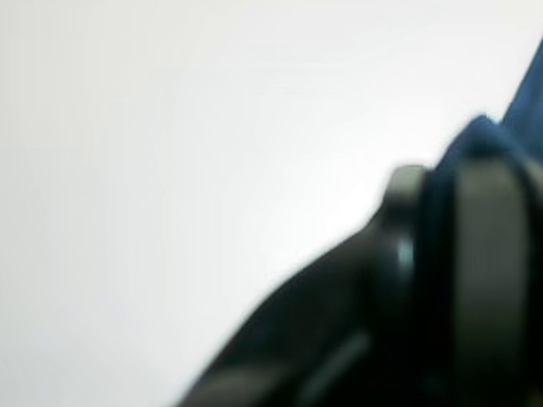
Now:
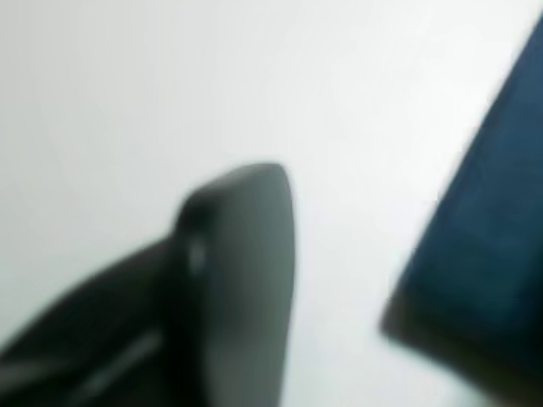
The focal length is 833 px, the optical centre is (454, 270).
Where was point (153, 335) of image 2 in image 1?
on the gripper
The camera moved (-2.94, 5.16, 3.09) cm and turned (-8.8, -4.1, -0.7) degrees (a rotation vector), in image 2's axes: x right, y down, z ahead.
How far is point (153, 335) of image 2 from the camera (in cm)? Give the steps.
Same point in image 1: it moves with the camera, so can't triangulate
Estimated depth: about 8.3 cm
